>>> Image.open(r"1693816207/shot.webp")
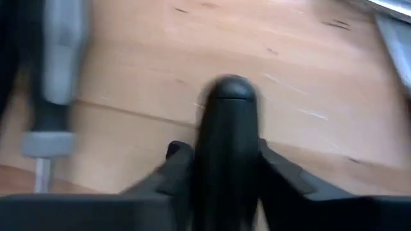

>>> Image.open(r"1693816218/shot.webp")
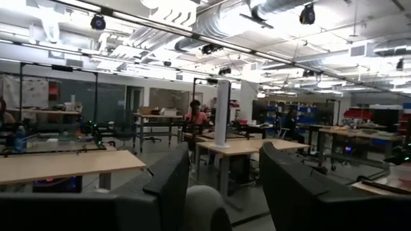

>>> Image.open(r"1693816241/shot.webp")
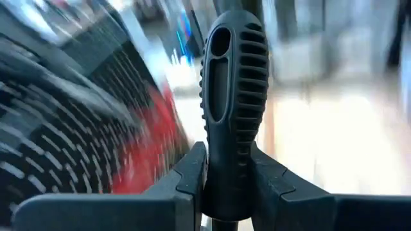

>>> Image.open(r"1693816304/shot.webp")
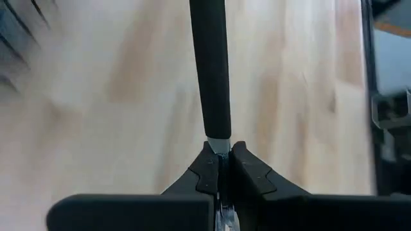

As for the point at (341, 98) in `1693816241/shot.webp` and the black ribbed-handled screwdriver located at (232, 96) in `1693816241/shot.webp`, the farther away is the point at (341, 98) in `1693816241/shot.webp`.
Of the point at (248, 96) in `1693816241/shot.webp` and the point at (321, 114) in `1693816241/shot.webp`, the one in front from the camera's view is the point at (248, 96) in `1693816241/shot.webp`.
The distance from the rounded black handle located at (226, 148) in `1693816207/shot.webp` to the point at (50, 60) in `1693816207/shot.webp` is 0.094 metres.
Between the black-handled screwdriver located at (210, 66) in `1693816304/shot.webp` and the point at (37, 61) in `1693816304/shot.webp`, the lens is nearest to the black-handled screwdriver located at (210, 66) in `1693816304/shot.webp`.
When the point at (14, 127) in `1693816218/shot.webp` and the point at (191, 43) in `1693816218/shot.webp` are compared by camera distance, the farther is the point at (191, 43) in `1693816218/shot.webp`.
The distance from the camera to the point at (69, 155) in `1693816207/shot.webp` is 0.107 metres.
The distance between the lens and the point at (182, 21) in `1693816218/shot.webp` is 2.974 metres.
